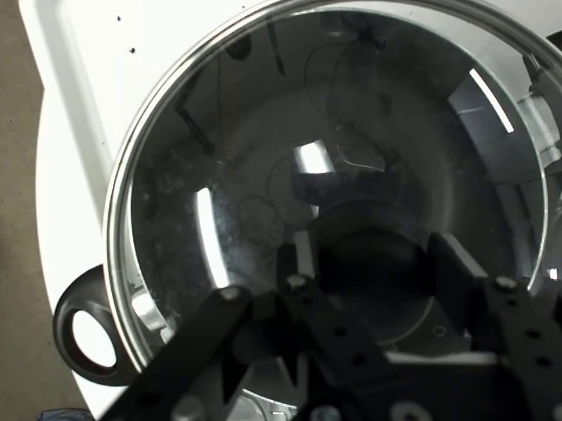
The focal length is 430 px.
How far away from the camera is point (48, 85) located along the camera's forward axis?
0.347 meters

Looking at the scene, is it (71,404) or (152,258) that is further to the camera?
(71,404)

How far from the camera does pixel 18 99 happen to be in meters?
1.149

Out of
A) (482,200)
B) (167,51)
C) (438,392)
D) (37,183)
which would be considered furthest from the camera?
(37,183)

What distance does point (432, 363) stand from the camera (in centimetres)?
9.6

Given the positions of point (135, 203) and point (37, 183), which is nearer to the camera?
point (135, 203)

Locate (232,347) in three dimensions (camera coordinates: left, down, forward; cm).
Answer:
(1.2, 3.3, 10.5)

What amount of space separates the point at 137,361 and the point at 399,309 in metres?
0.137

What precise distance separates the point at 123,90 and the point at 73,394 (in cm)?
131.3

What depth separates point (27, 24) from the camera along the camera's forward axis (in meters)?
0.333

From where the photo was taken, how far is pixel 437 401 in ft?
0.266

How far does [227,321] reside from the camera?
0.349 ft

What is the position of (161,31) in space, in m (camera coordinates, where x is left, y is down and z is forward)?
(0.094, -0.142, 0.342)

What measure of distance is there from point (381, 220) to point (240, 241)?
3.16 inches

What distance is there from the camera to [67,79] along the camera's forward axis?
34.9 centimetres

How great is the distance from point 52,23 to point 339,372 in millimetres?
364

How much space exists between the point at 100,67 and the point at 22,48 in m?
0.997

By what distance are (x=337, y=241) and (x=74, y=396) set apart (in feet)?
4.863

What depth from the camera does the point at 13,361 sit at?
53.31 inches

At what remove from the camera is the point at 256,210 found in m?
0.220

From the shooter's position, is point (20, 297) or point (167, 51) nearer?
point (167, 51)

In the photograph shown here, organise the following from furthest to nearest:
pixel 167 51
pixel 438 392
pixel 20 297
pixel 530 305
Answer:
1. pixel 20 297
2. pixel 167 51
3. pixel 530 305
4. pixel 438 392

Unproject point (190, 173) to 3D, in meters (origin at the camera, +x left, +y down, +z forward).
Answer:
(0.047, -0.019, 0.224)
